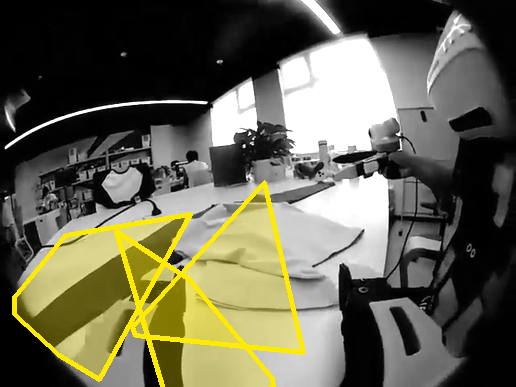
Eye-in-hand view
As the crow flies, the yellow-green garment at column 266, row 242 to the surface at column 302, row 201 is 26.3 centimeters.
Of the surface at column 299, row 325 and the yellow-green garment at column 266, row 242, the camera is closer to the surface at column 299, row 325.
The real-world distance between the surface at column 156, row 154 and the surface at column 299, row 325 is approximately 536.9 centimeters.
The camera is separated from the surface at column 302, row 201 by 46.5 centimeters.
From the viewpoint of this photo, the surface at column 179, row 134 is 480.8 centimeters away.
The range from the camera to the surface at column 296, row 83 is 236.1 centimeters.
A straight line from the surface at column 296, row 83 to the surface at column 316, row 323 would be 299.2 centimeters long.
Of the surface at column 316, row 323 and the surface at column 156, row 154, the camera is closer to the surface at column 316, row 323.
